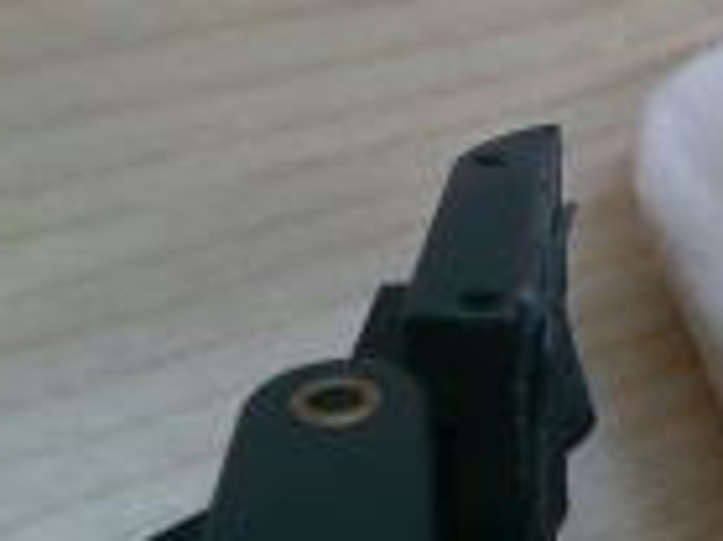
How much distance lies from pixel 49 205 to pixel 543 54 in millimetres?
58

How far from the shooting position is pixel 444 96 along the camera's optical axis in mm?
133

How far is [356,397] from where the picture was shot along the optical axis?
0.07 meters

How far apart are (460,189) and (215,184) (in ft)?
0.14

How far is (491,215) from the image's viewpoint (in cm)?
8.7

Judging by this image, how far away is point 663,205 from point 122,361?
0.05 metres

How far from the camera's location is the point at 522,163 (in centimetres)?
9.5

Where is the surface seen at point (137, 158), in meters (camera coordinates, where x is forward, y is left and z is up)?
(0.125, 0.023, 0.012)

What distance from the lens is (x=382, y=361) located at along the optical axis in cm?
7.6

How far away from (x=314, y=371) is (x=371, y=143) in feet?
0.19

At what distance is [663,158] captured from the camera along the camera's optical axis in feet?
0.36

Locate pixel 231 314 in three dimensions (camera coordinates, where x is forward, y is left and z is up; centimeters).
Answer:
(11.9, 1.2, -0.4)

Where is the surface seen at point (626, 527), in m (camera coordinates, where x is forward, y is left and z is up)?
(0.112, -0.027, -0.026)

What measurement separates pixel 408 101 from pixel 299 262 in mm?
24

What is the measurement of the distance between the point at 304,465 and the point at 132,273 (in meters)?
0.06

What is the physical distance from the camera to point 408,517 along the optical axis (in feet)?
0.20

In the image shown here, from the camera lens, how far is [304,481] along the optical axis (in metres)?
0.07

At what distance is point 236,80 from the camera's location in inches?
5.16
